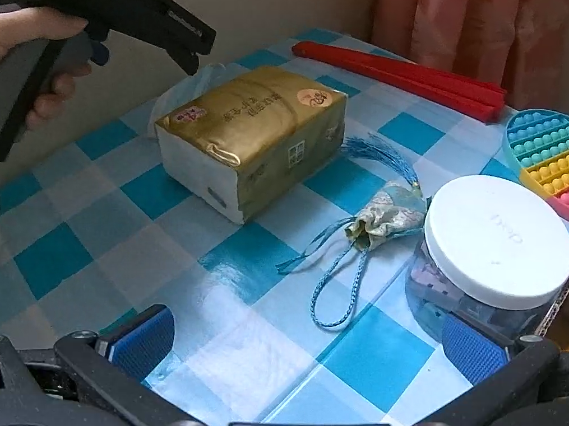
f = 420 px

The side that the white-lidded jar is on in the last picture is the right.
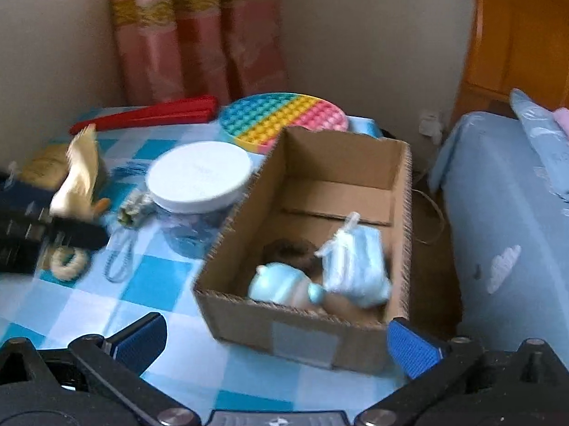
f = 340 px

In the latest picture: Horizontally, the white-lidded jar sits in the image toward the left.
